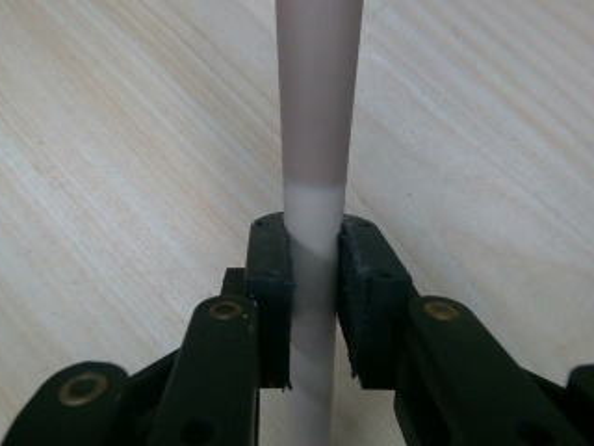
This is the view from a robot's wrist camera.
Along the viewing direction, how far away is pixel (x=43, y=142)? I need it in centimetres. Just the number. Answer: 15.4
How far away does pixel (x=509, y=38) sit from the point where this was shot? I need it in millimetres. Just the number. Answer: 152
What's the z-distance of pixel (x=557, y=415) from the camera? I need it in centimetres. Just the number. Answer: 5.1
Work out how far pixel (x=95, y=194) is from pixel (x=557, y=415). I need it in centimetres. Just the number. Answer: 15.3
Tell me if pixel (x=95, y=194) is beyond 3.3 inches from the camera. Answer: Yes
